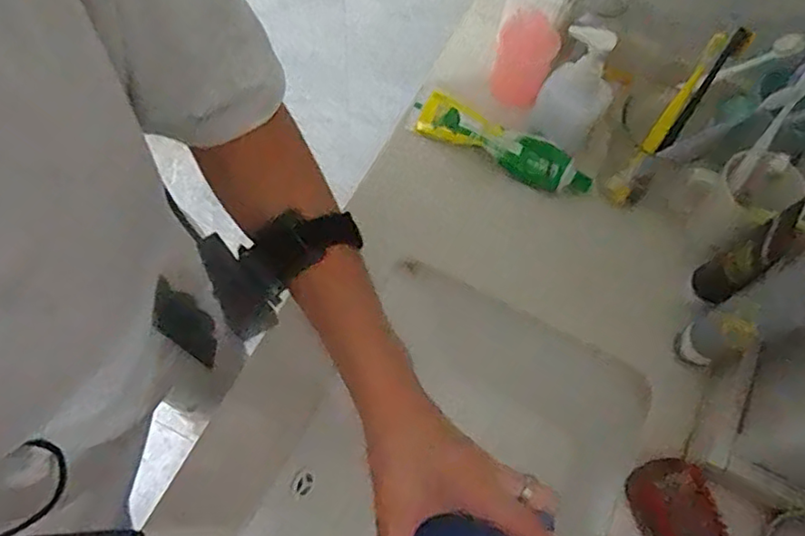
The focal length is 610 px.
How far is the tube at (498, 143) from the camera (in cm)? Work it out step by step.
Endpoints: (415, 106), (590, 189)
Real size ≈ 20.3 cm
Size in the image = √((590 − 415)² + (189 − 106)²) = 194 px
Depth = focal length × real size ÷ size in the image = 610 × 20.3 ÷ 194 = 63.8 cm
